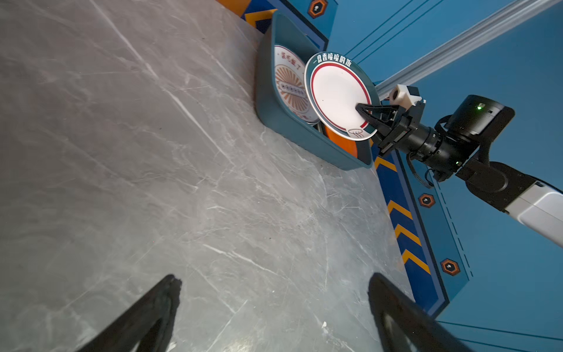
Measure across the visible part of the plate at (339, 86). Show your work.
True size ≈ 18.0 cm
Opposite edges: (315, 55), (370, 137)
Size in the image = √((370 - 315)² + (137 - 55)²) = 99 px
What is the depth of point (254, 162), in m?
0.334
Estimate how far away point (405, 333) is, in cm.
7.5
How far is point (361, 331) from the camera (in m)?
0.396
